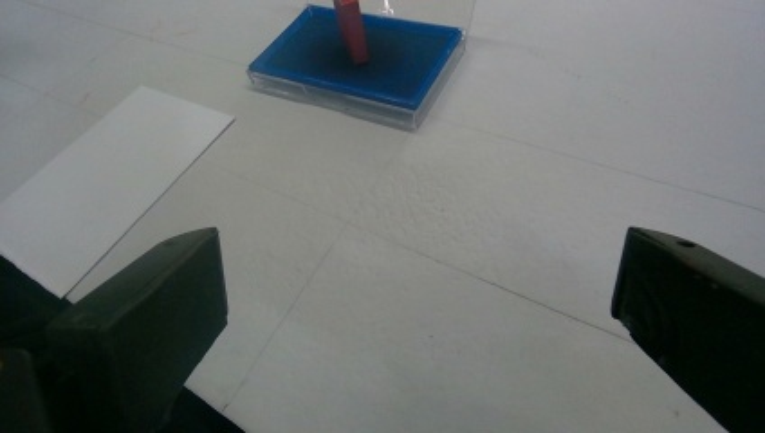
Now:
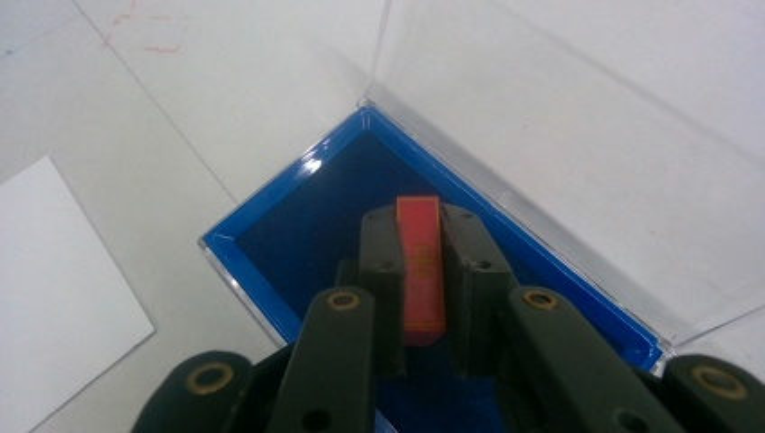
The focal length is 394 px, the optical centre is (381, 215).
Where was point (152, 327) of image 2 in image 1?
[232, 117]
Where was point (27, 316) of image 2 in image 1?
[164, 138]
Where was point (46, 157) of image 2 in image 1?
[142, 86]
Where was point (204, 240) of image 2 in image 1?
[250, 69]
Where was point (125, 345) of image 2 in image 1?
[222, 127]
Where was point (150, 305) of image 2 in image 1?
[229, 113]
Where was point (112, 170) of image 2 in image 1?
[182, 79]
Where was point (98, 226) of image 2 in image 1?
[185, 99]
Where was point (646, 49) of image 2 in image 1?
out of view
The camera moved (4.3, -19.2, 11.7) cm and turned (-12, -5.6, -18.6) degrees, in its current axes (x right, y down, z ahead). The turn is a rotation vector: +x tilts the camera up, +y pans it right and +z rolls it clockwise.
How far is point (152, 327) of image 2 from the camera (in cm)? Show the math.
In image 1: (232, 117)
Lens distortion: small
Without the rotation = (232, 117) rotated by (12, 5.6, 18.6) degrees = (317, -12)
Parallax in y = -12 − 327 = -339 px
Pixels from centre = -12 − 215 = -227 px
Depth = (focal length × move down − pixels from centre × move ahead) ÷ parallax = (394 × (-19.2) − (-227) × 11.7) ÷ (-339) = (-7564.8 − (-2655.9)) ÷ (-339) = -4908.9 ÷ (-339) = 14.5 cm
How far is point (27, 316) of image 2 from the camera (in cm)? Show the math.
In image 1: (164, 138)
Lens distortion: small
Without the rotation = (164, 138) rotated by (12, 5.6, 18.6) degrees = (246, -9)
Parallax in y = -9 − 316 = -325 px
Pixels from centre = -9 − 215 = -224 px
Depth = (focal length × move down − pixels from centre × move ahead) ÷ parallax = (394 × (-19.2) − (-224) × 11.7) ÷ (-325) = (-7564.8 − (-2620.8)) ÷ (-325) = -4944 ÷ (-325) = 15.2 cm
